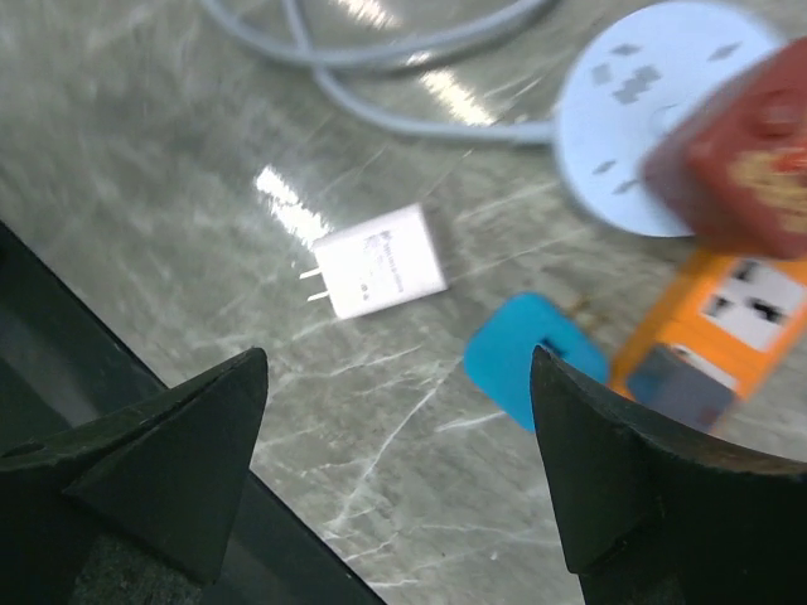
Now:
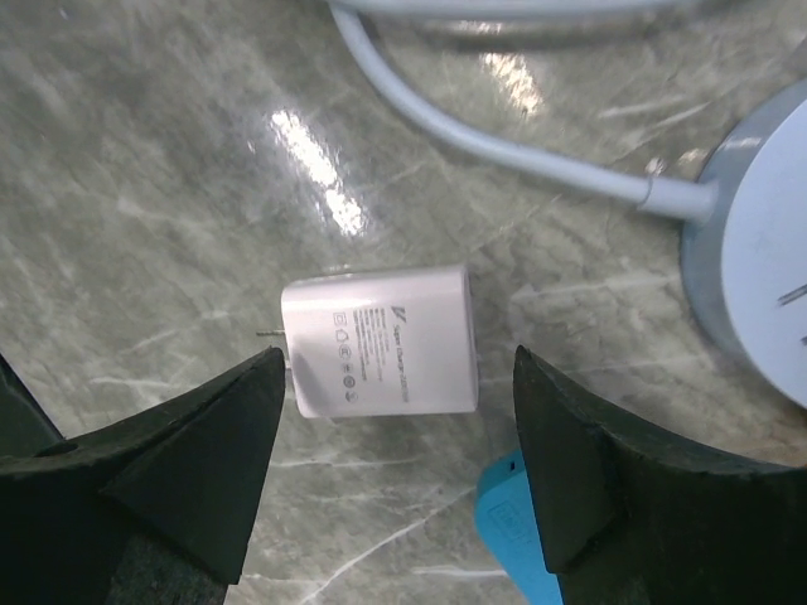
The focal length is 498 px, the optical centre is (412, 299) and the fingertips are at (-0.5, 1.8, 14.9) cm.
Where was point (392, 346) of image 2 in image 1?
[384, 257]
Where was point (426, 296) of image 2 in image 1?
[400, 223]
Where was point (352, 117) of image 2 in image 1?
[334, 132]
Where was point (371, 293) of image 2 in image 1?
[367, 228]
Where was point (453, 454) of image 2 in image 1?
[443, 336]
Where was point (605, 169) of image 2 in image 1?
[492, 126]
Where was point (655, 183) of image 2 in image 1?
[519, 127]
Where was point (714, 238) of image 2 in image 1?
[557, 148]
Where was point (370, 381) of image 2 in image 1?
[376, 283]
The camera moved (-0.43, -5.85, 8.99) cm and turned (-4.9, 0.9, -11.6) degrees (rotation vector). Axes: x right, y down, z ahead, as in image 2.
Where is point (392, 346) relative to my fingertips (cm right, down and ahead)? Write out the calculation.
Match in image 1: (384, 257)
Lens distortion: small
Corrected for the turn = (384, 257) rotated by (4.9, -0.9, 11.6) degrees = (389, 208)
Parallax in y = 208 − 346 = -138 px
Pixels from centre = 208 − 299 = -91 px
Depth = (focal length × move down − pixels from centre × move ahead) ÷ parallax = (498 × (-5.85) − (-91) × 8.99) ÷ (-138) = (-2913.3 − (-818.09)) ÷ (-138) = -2095.21 ÷ (-138) = 15.2 cm
Right of the camera = (x − centre x) × depth ÷ focal length = (392 − 412) × 15.2 ÷ 498 = -0.6 cm
Down from the camera = (y − centre y) × depth ÷ focal length = (346 − 299) × 15.2 ÷ 498 = 1.4 cm
Offset = (right, down, depth) − fingertips = (-0.6, 1.4, 15.2) − (-0.5, 1.8, 14.9) = (-0.1, -0.4, 0.3) cm
If I closed now, would that point be between the fingertips? yes
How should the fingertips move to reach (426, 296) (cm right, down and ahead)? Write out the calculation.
Match in image 1: (400, 223)
Lens distortion: small
Corrected for the turn = (400, 223) rotated by (4.9, -0.9, 11.6) degrees = (412, 177)
Parallax in y = 177 − 296 = -119 px
Pixels from centre = 177 − 299 = -122 px
Depth = (focal length × move down − pixels from centre × move ahead) ÷ parallax = (498 × (-5.85) − (-122) × 8.99) ÷ (-119) = (-2913.3 − (-1096.78)) ÷ (-119) = -1816.52 ÷ (-119) = 15.3 cm
Right of the camera = (x − centre x) × depth ÷ focal length = (426 − 412) × 15.3 ÷ 498 = 0.4 cm
Down from the camera = (y − centre y) × depth ÷ focal length = (296 − 299) × 15.3 ÷ 498 = -0.1 cm
Offset = (right, down, depth) − fingertips = (0.4, -0.1, 15.3) − (-0.5, 1.8, 14.9) = (0.9, -1.9, 0.4) cm
If I closed now, would that point be between the fingertips? no
